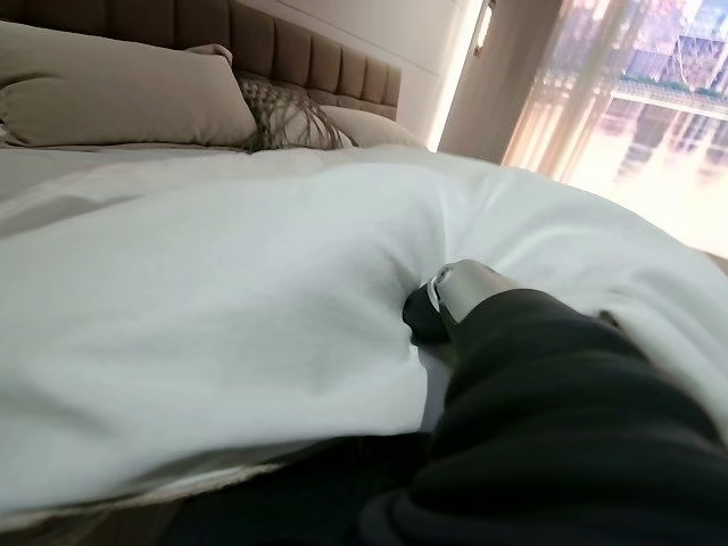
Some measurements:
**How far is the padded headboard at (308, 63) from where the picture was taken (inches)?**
57.2

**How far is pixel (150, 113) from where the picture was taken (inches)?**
32.5

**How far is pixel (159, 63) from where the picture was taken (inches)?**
35.7

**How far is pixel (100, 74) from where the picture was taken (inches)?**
30.4

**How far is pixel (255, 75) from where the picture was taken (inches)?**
51.0

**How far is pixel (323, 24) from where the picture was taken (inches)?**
62.9

